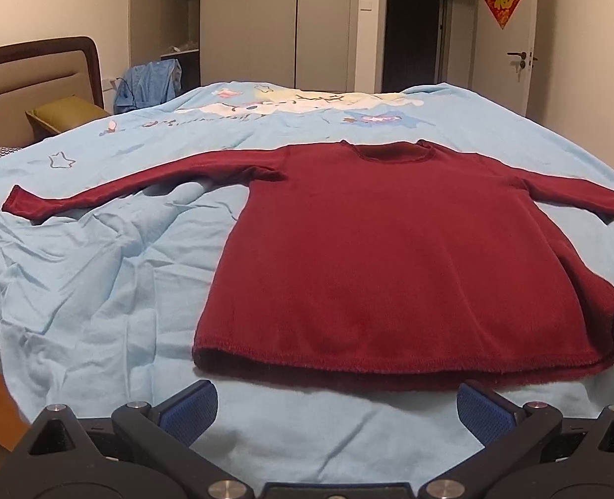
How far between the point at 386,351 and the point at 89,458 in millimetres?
211

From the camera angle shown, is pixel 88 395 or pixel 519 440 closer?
pixel 519 440

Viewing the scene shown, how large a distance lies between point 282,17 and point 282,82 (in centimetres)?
58.5

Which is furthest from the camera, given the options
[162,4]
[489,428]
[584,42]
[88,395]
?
[162,4]

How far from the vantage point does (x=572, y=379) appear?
0.222 m

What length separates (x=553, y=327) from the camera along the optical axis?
0.789ft

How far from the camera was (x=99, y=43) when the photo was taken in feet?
7.013

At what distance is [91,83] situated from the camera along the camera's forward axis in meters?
1.875

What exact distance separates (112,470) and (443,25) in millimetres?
4833

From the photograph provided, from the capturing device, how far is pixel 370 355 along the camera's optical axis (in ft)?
0.799

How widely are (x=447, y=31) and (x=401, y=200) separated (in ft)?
14.091

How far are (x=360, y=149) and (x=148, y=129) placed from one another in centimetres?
71.3

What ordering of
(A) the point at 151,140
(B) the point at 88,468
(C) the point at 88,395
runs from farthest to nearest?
(A) the point at 151,140
(C) the point at 88,395
(B) the point at 88,468

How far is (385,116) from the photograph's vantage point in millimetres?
1036

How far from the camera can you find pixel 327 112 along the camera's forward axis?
3.576ft

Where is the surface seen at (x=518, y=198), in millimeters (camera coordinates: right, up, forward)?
(287, 78, 449)

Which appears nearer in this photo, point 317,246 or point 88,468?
point 88,468

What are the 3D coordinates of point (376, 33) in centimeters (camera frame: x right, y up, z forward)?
(52.2, 179.4, 265.3)

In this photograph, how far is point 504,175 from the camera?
1.723 feet

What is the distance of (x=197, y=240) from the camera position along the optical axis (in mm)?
354

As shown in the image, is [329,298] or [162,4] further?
[162,4]

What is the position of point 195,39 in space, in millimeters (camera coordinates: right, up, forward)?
(-1134, 2119, 3174)

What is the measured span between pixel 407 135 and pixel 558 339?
2.093 ft
